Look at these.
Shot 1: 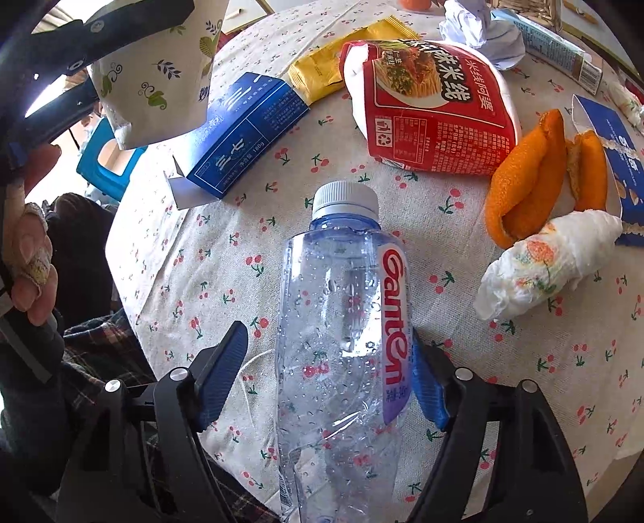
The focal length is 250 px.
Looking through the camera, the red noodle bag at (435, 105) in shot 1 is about 3.7 inches away.
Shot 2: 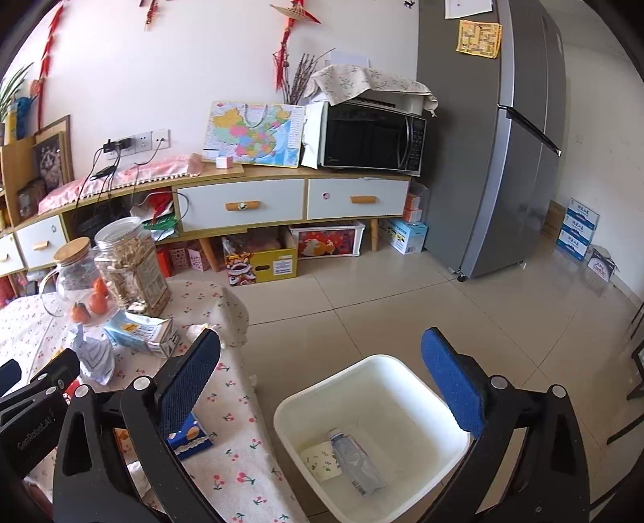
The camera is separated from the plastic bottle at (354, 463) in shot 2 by 15.2 inches.
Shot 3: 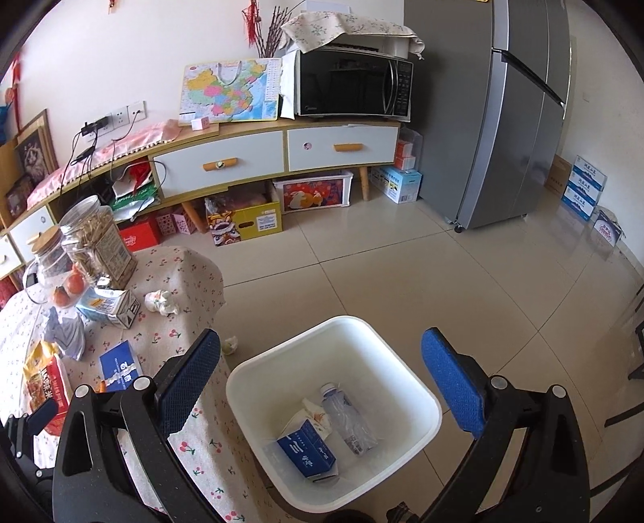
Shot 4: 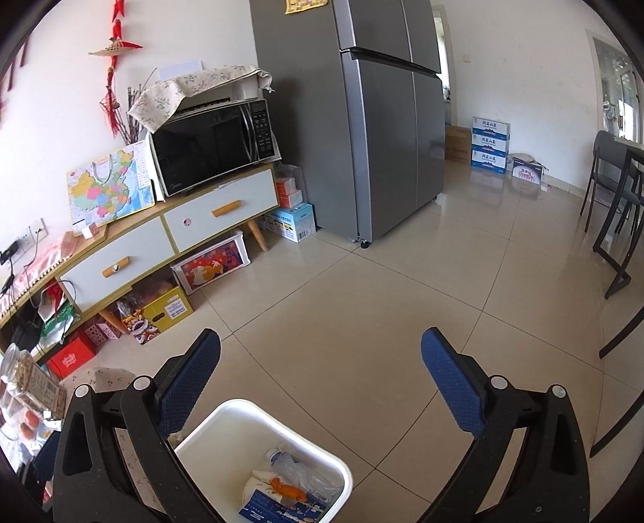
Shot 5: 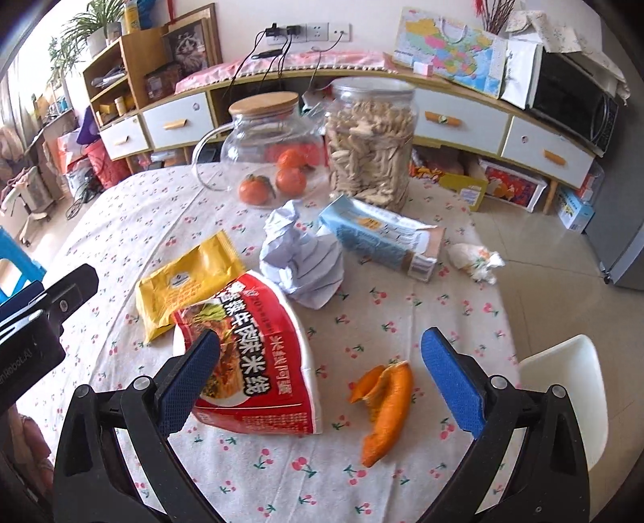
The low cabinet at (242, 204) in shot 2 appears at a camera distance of 33.4 inches.
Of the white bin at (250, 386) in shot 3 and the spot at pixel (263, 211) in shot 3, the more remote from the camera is the spot at pixel (263, 211) in shot 3.
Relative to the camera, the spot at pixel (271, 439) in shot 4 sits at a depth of 15.1 inches.
